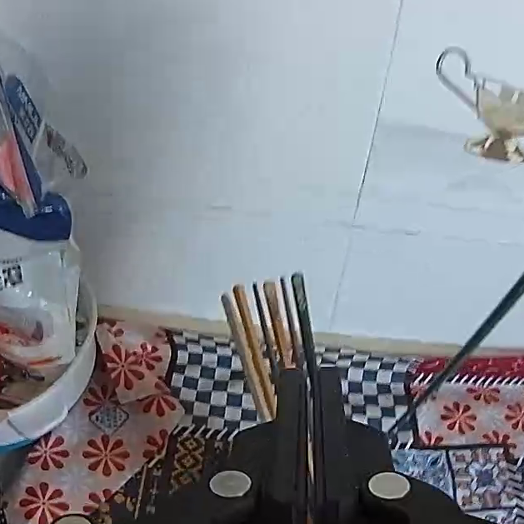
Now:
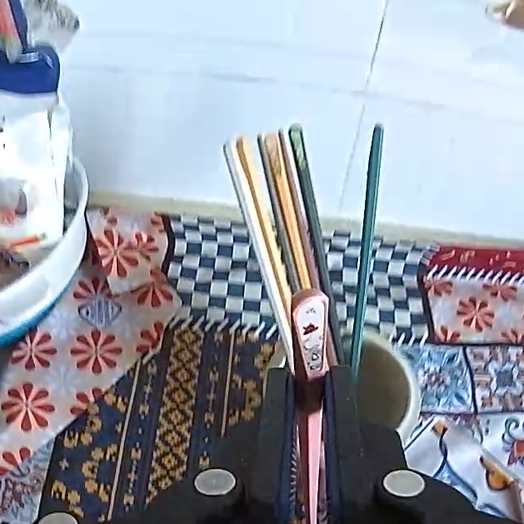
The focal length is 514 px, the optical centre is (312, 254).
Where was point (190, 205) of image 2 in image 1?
[191, 321]
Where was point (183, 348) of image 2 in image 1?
[186, 454]
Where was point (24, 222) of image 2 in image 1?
[40, 346]
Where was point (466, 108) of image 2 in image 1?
[447, 234]
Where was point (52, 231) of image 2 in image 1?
[66, 353]
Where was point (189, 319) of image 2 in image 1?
[191, 427]
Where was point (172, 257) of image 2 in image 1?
[175, 367]
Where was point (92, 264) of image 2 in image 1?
[101, 373]
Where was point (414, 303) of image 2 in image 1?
[400, 410]
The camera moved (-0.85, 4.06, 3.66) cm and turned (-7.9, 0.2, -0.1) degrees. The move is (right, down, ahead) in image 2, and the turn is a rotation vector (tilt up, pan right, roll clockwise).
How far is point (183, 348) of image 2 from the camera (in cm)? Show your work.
Same point in image 1: (186, 454)
Lens distortion: too large to triangulate
Estimated depth: about 39.9 cm
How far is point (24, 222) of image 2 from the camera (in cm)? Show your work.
Same point in image 1: (40, 346)
Lens distortion: too large to triangulate
Estimated depth: about 29.9 cm
